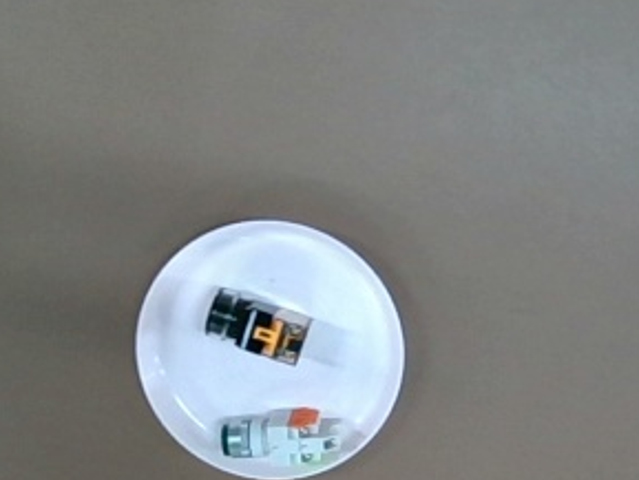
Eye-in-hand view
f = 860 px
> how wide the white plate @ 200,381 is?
The width of the white plate @ 200,381 is 18.5cm.
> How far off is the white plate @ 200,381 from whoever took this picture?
The camera is separated from the white plate @ 200,381 by 61.2cm.
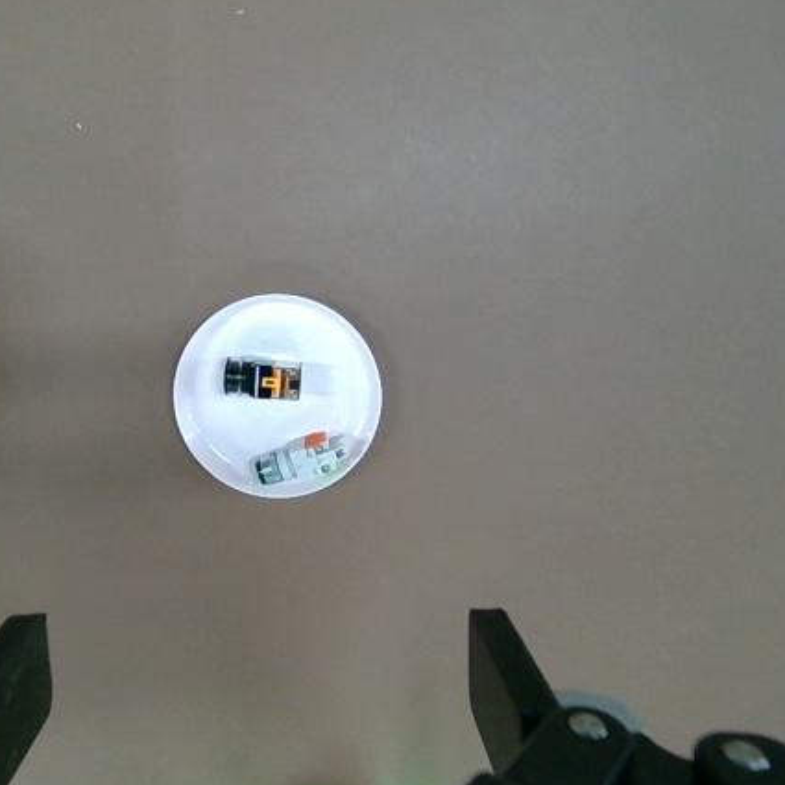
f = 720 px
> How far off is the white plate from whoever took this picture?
The camera is separated from the white plate by 65.7cm.
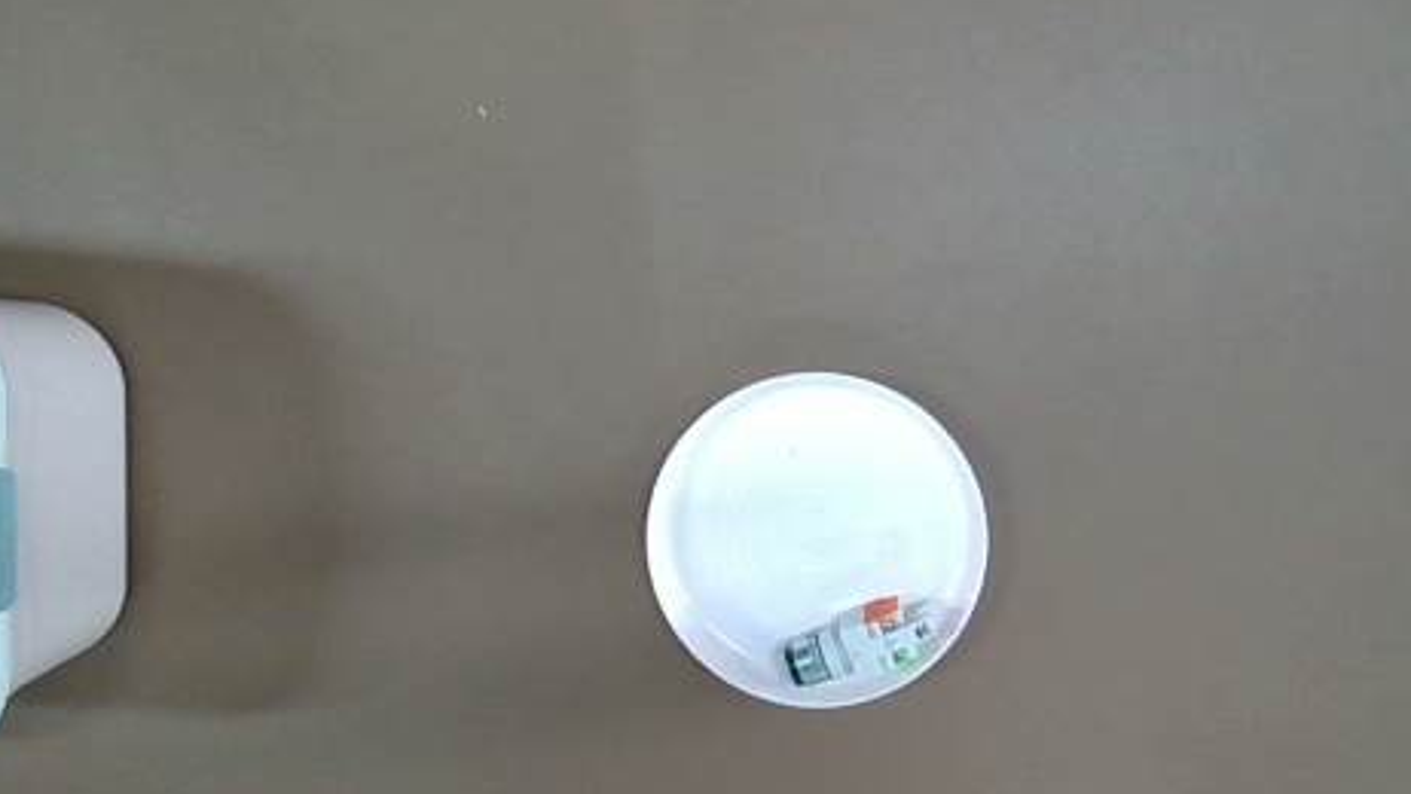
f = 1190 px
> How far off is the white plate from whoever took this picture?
The camera is separated from the white plate by 65.2cm.
